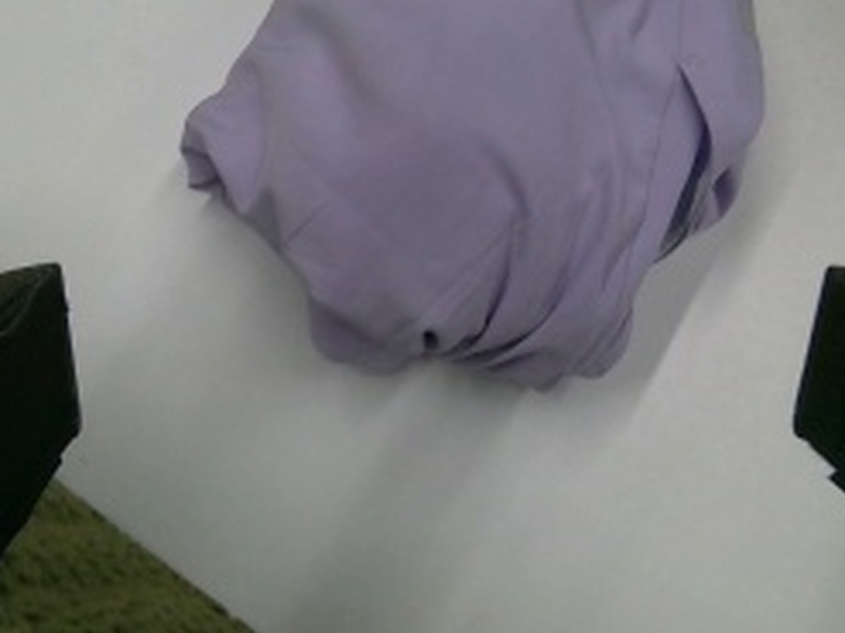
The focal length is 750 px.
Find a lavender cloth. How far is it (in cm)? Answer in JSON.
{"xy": [473, 131], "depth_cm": 18.0}
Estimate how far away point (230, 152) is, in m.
0.21
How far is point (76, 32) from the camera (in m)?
0.29
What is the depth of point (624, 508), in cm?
21.2
